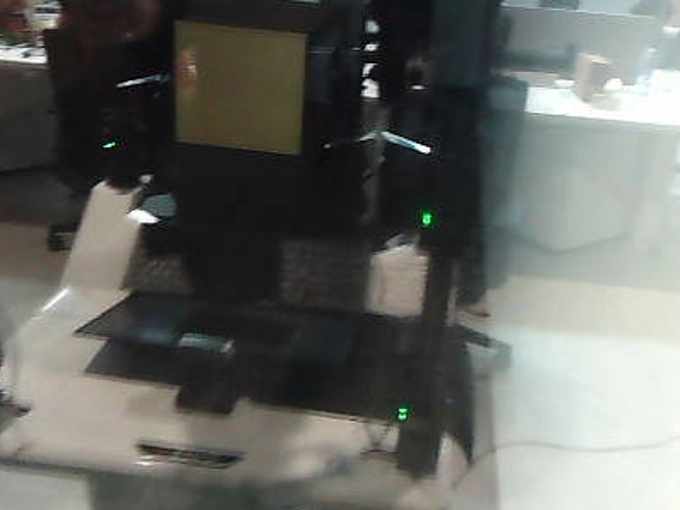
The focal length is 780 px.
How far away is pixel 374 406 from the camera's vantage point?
1.147 m

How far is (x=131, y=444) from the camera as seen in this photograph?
105.7 cm

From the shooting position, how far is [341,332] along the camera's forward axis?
1.269 metres

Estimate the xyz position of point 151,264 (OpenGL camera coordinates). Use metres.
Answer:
(-0.341, -0.017, -1.422)

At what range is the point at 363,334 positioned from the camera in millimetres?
1296

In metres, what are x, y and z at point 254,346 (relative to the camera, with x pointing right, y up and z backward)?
(-0.130, -0.139, -1.194)

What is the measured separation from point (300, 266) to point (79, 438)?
1.631 ft

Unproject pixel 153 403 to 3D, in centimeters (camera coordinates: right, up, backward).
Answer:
(-26.8, -21.2, -113.5)

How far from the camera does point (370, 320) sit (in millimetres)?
1345

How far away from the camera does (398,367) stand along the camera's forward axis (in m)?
1.209

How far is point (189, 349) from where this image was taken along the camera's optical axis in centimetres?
108.4

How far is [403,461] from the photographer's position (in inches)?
41.56

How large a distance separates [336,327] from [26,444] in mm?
486

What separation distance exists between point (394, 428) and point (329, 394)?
112 millimetres

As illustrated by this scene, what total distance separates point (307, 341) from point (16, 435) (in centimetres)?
42.5

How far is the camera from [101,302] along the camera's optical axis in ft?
4.523

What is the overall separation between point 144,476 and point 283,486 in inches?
7.03
